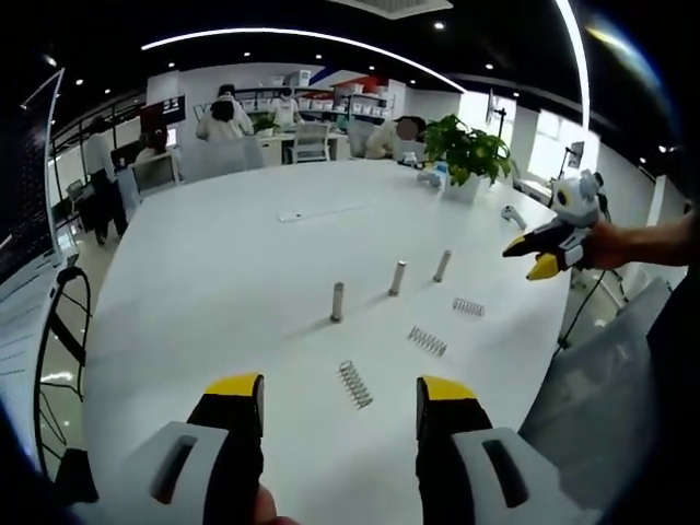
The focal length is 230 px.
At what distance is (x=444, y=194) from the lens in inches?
33.14

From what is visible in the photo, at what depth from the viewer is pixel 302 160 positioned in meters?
2.77

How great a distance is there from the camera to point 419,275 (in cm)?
39.2

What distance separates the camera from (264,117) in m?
2.83

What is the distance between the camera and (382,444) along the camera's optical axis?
174 millimetres

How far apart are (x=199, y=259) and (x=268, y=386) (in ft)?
0.96

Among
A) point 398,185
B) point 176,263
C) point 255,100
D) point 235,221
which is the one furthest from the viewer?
point 255,100

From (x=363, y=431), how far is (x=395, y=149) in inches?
60.10

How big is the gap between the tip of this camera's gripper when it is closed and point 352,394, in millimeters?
123

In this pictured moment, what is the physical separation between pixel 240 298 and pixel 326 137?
3.04 metres

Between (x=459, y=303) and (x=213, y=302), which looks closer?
(x=213, y=302)

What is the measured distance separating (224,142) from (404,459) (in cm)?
133.3

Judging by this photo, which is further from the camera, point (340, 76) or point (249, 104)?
point (340, 76)

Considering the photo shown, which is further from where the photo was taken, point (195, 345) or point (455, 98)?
point (455, 98)

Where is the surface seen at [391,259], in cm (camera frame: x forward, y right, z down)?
(42.3, 8.7, -2.4)

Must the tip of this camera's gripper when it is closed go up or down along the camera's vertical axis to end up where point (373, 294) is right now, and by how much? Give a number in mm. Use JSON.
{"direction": "up", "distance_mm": 25}

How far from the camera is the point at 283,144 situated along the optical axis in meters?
2.71

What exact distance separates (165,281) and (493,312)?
1.870 ft

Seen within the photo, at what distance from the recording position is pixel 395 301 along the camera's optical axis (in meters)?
0.34

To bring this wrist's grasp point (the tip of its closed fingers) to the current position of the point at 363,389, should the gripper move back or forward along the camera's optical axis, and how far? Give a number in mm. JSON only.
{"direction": "forward", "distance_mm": 107}

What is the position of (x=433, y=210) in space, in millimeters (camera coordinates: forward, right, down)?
(668, 280, -194)

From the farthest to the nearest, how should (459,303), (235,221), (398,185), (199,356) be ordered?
(398,185), (235,221), (459,303), (199,356)

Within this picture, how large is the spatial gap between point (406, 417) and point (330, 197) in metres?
0.61

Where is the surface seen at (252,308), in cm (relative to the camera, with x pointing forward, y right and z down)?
(30.0, -12.7, 5.0)

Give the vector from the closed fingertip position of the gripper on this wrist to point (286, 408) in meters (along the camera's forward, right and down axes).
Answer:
(0.082, -0.062, 0.078)

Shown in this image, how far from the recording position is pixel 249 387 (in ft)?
0.26

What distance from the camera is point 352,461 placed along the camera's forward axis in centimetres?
16.0
